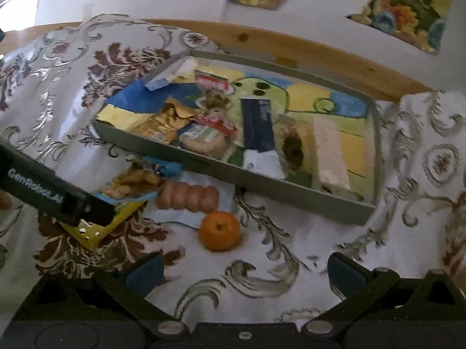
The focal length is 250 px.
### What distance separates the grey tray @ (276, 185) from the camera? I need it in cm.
24.4 cm.

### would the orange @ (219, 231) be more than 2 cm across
Yes.

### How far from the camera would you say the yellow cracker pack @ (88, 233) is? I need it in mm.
193 mm.

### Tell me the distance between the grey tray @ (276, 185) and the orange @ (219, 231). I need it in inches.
2.8 in.

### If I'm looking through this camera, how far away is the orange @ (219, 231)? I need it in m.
0.219 m.

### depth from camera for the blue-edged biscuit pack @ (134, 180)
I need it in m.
0.240 m.

